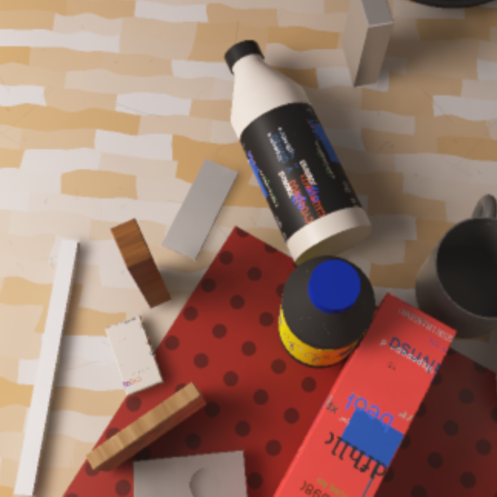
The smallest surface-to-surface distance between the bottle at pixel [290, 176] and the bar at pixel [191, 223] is 17 millimetres.
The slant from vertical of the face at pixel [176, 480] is 90 deg.
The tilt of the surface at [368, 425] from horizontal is 0 deg.
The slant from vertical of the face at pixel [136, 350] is 90 deg.
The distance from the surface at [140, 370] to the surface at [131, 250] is 121 millimetres.
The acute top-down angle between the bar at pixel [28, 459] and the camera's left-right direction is 85 deg.
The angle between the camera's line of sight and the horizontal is 73 deg.
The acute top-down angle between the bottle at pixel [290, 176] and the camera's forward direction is 21 deg.
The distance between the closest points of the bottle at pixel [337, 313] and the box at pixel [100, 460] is 69 millimetres.
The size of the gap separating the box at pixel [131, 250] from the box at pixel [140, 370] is 9 millimetres.
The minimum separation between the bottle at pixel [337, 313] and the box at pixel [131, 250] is 83 millimetres.
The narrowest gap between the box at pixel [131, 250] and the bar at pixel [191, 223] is 16 millimetres.
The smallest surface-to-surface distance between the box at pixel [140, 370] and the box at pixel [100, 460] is 20 millimetres.
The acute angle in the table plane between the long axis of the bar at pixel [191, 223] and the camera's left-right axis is 66 deg.
